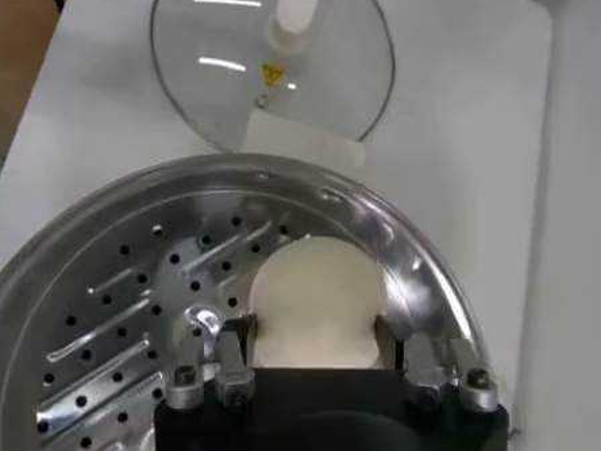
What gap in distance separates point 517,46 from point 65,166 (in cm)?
58.0

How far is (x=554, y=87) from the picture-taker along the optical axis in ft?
1.952

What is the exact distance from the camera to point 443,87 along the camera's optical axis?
21.79 inches

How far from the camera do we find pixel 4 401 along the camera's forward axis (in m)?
0.257

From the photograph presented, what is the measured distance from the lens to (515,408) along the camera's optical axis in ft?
1.689

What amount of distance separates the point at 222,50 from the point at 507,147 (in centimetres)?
37.2

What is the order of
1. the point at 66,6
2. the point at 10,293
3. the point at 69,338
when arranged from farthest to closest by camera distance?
1. the point at 66,6
2. the point at 69,338
3. the point at 10,293

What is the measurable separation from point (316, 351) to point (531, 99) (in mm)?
520

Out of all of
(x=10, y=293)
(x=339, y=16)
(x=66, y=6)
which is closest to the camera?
(x=10, y=293)

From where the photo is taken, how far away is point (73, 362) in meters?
0.275

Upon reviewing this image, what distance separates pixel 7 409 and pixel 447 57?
1.875ft

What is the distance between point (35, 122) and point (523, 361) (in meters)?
0.595

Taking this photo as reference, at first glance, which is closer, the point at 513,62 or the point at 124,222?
the point at 124,222

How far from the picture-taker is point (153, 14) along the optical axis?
47.7 centimetres

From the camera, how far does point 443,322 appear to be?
11.02 inches

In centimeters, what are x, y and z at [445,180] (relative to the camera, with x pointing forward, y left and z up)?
(53.5, -17.4, 5.5)

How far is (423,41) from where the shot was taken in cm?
55.5

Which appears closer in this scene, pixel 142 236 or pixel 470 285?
pixel 142 236

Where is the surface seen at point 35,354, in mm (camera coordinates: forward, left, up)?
(269, 163, -80)

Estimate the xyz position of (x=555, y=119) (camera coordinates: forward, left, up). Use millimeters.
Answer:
(579, -335, 139)

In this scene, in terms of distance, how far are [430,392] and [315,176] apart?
0.145 metres

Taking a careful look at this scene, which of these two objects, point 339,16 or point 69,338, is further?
point 339,16

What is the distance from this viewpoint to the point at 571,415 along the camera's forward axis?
46.3 cm
